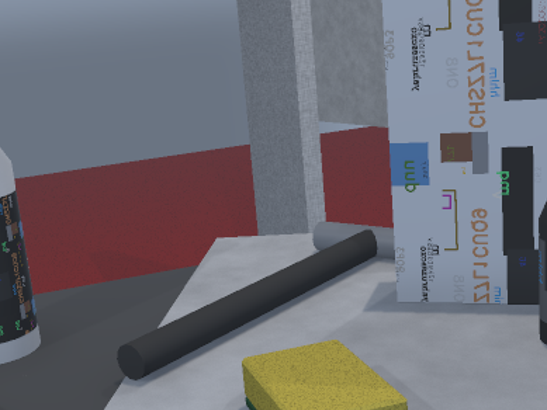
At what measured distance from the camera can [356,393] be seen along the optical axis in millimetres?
490

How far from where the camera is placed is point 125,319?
2.399 feet

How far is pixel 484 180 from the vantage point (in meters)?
0.67

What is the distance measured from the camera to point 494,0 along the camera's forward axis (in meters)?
0.64

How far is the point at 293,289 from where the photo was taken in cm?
71.9
